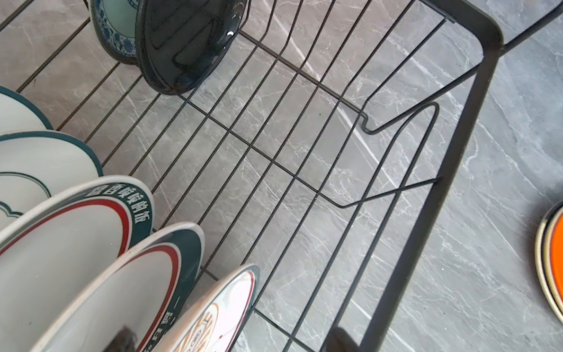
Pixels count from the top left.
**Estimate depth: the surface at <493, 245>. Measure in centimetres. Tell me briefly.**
Estimated at 37.8 centimeters.

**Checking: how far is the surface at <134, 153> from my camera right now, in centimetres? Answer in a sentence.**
Its depth is about 30.7 centimeters.

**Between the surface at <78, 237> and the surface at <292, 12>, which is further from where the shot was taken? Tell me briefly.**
The surface at <292, 12>, I'd say.

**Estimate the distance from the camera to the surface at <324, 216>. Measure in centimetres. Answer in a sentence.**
It's about 34.0 centimeters away.

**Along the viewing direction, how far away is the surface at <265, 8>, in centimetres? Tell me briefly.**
Roughly 38.3 centimeters.

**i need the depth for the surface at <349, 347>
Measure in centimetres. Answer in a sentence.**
That's 8.8 centimeters.

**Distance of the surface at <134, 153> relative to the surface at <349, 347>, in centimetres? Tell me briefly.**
Just about 28.4 centimeters.

